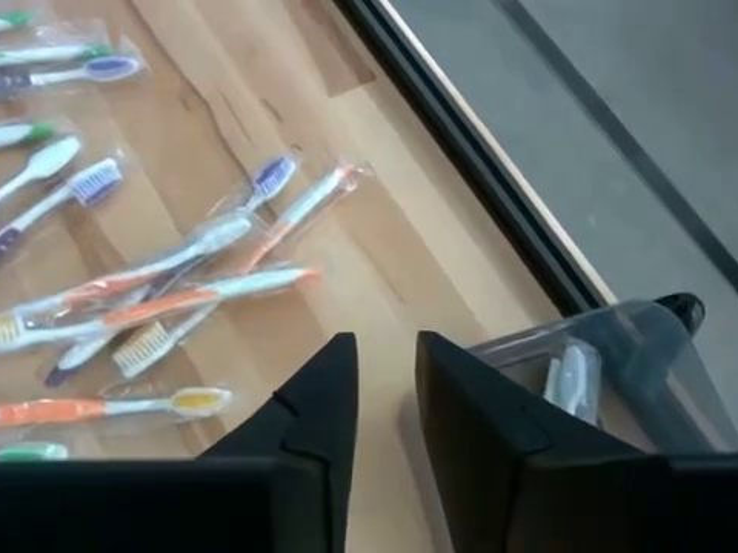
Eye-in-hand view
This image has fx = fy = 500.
[request] How far does the spot at pixel (332,343) lie from the point of view of this shot? Reply in plain English.
[reply] Along the camera's viewing axis, the spot at pixel (332,343) is 3.8 in out.
[request] Tell me the distance from the viewpoint to the spot at pixel (116,500). Reply in plain English.
[reply] Measured from the camera, the spot at pixel (116,500) is 1.4 in away.
[request] The spot at pixel (534,309) — depth? Reply in plain English.
[reply] The spot at pixel (534,309) is at a depth of 12.9 in.
[request] Depth check: which is nearer the camera, the spot at pixel (721,65) or the spot at pixel (611,175)? Reply in plain English.
[reply] Between the spot at pixel (721,65) and the spot at pixel (611,175), the one more in the foreground is the spot at pixel (611,175).
[request] Where along the depth axis is the spot at pixel (329,498), counting from the camera? Reply in plain English.
[reply] From where the picture was taken, the spot at pixel (329,498) is about 2.4 in away.
[request] In this photo, does the spot at pixel (188,260) lie less than 20 in from the point the shot was taken from?
[reply] yes
[request] need distance the spot at pixel (534,309) to the spot at pixel (332,343)
Reply in plain English.
[reply] Going straight from the spot at pixel (534,309) to the spot at pixel (332,343) covers 10.1 in.
